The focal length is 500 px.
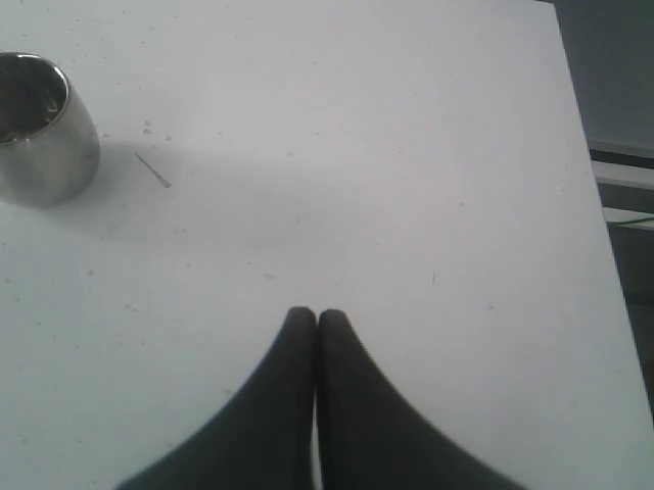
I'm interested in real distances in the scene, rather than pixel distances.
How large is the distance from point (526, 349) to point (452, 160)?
0.525 feet

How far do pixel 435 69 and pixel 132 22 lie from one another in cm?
27.8

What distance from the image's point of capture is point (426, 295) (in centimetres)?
35.0

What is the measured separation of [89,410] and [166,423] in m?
0.043

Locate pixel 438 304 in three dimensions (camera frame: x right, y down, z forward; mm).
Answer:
(78, 55, 348)

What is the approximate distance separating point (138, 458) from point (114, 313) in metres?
0.087

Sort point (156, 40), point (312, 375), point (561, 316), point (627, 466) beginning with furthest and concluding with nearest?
point (156, 40)
point (561, 316)
point (627, 466)
point (312, 375)

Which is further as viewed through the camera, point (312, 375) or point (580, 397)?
point (580, 397)

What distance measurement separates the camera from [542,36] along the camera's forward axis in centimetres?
51.8

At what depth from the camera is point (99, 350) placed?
30.4cm

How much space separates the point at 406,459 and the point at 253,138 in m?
0.360

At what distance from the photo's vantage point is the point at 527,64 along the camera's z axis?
19.33 inches

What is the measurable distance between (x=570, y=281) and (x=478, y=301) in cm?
7.5

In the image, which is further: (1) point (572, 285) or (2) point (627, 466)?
(1) point (572, 285)

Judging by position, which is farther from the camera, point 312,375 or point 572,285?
point 572,285

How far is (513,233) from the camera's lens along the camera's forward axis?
1.267ft

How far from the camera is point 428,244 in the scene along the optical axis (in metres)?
0.372

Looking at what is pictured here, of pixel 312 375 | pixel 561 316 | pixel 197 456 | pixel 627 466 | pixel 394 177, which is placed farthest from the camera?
pixel 394 177

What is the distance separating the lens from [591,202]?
1.347 feet

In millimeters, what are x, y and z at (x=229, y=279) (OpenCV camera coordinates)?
(-65, 37, 338)

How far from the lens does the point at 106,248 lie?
33.9 centimetres

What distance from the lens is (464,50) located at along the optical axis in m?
0.491

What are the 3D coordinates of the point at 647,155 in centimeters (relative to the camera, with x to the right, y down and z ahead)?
(67.2, -14.4, 106.4)
